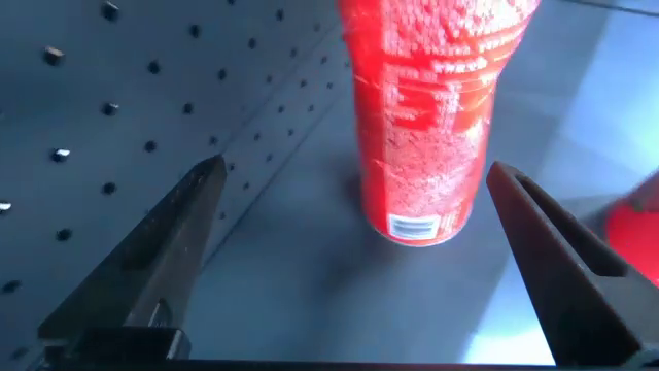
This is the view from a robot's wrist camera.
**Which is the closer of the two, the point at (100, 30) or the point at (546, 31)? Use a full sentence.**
When the point at (100, 30) and the point at (546, 31) are compared by distance to the camera, the closer is the point at (100, 30).

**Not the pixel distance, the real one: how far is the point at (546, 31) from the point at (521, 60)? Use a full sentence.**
Measured in 3D, the distance from the point at (546, 31) to the point at (521, 60) is 49mm.

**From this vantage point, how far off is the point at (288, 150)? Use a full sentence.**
The camera sees the point at (288, 150) at a depth of 249mm.

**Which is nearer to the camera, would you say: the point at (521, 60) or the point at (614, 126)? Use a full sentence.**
Of the point at (614, 126) and the point at (521, 60), the one nearer the lens is the point at (614, 126).

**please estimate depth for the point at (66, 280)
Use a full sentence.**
From the viewpoint of this photo, the point at (66, 280) is 149mm away.

